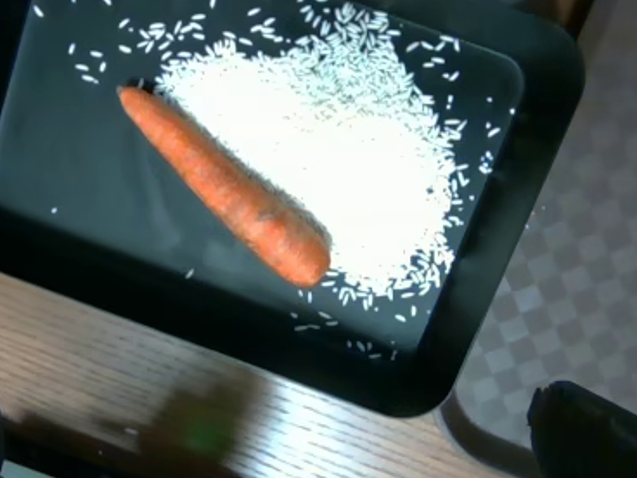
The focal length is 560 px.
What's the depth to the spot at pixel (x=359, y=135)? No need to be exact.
It's about 11 inches away.
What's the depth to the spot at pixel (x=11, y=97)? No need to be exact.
It's about 11 inches away.
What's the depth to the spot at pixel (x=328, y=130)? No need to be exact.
It's about 11 inches away.
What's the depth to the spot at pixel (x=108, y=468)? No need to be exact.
It's about 12 inches away.
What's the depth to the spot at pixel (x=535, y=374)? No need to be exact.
It's about 12 inches away.
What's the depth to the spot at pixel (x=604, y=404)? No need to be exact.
It's about 3 inches away.
